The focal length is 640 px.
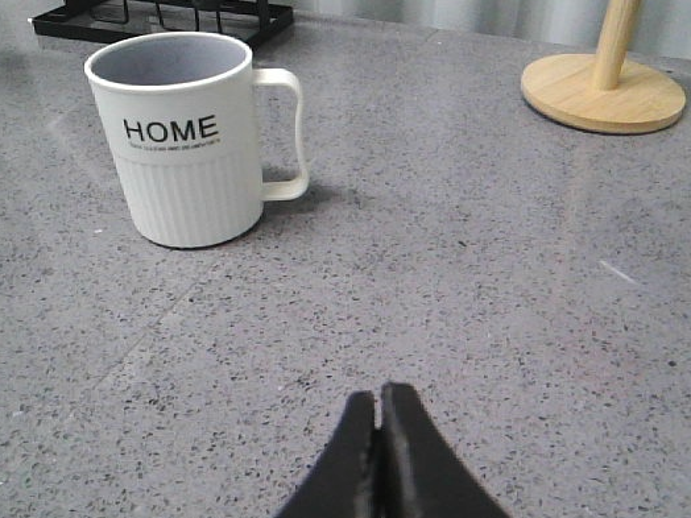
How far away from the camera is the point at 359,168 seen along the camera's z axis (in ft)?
1.435

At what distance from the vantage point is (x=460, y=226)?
0.377m

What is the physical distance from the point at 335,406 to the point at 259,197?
0.482 feet

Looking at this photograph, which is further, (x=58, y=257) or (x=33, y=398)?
(x=58, y=257)

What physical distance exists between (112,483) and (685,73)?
54.9 centimetres

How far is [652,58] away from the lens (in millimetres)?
584

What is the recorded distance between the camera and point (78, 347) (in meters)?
0.307

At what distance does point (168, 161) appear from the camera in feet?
1.067

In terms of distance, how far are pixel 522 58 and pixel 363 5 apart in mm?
198

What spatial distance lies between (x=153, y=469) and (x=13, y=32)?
601 mm

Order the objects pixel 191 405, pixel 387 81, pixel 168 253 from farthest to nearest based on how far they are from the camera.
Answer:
pixel 387 81 → pixel 168 253 → pixel 191 405

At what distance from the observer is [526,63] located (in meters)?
0.581

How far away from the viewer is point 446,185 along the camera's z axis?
416mm

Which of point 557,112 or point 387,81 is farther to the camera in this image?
point 387,81

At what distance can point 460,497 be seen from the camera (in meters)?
0.078

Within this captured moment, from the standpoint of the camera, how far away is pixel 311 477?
0.085 metres

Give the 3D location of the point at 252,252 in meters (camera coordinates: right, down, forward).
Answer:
(-0.052, -0.004, 0.362)

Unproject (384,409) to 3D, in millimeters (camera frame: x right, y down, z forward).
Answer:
(6, 25, 105)

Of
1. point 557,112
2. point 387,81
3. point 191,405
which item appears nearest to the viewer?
point 191,405

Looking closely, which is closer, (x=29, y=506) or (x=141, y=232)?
(x=29, y=506)

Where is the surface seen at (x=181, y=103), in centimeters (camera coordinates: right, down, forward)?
(-7.6, -7.2, 30.6)

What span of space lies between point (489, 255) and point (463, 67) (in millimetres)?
283

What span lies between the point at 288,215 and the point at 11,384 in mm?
170
